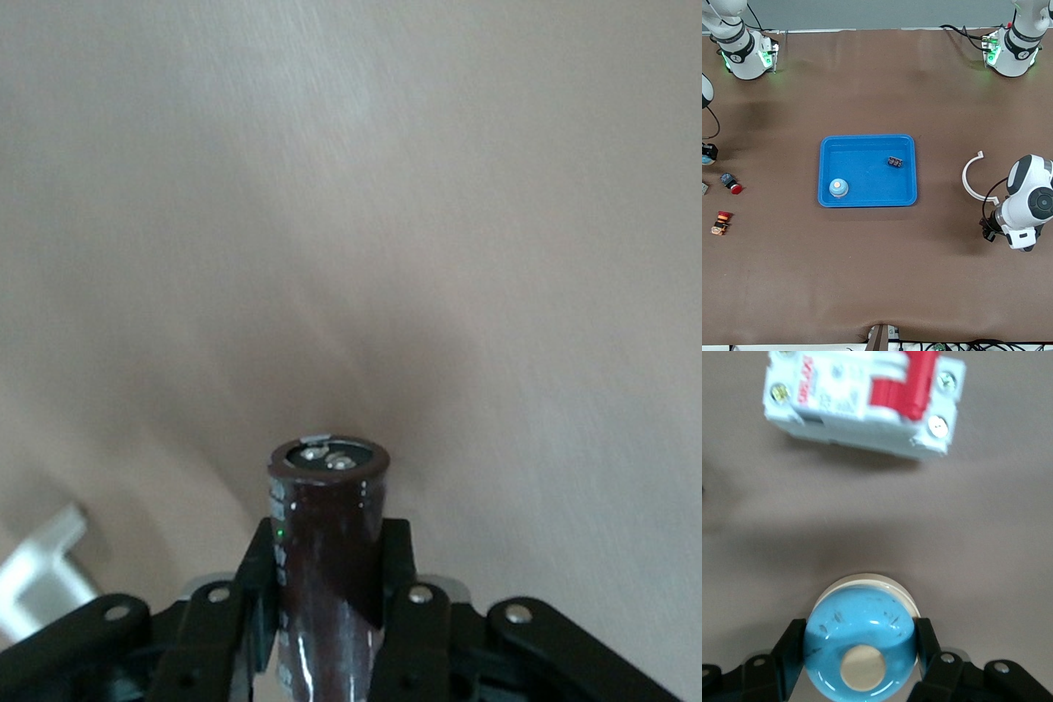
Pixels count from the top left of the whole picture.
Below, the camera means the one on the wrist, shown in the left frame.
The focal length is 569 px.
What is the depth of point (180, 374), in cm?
17.0
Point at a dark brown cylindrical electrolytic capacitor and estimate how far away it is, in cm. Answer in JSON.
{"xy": [327, 565], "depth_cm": 12.9}
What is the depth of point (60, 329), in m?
0.169
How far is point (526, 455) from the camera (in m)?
0.170
